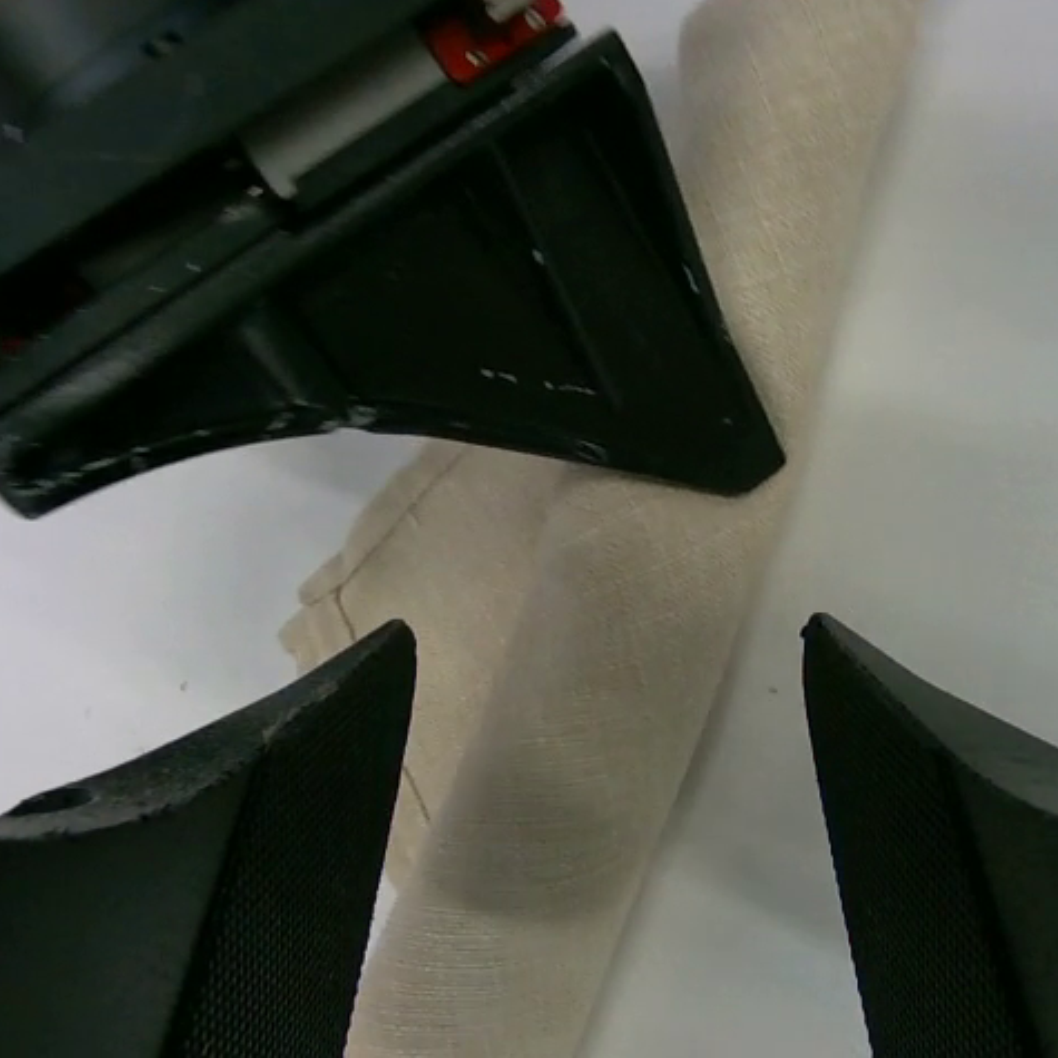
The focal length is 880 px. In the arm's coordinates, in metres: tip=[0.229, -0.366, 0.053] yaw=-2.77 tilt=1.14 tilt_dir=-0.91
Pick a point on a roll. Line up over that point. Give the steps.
Roll: at (600, 725)
Going straight down, the gripper lands at: (646, 640)
Offset right in the picture: about -0.010 m
Offset up in the picture: about -0.015 m
Picture right, in the arm's axes = (cos(yaw), sin(yaw)) = (cos(-2.77), sin(-2.77)) = (-0.932, -0.363)
Picture up, in the arm's axes = (-sin(yaw), cos(yaw)) = (0.363, -0.932)
Move = offset right * picture right + offset up * picture up = -0.010 * (-0.932, -0.363) + (-0.015) * (0.363, -0.932) = (0.004, 0.018) m
Goal = tip + move = (0.229, -0.366) + (0.004, 0.018) = (0.233, -0.348) m
Distance to move = sqrt(0.004^2 + 0.018^2) = 0.018 m
Lined up before the move (within 0.02 m)? 0.018 < 0.02, so yes
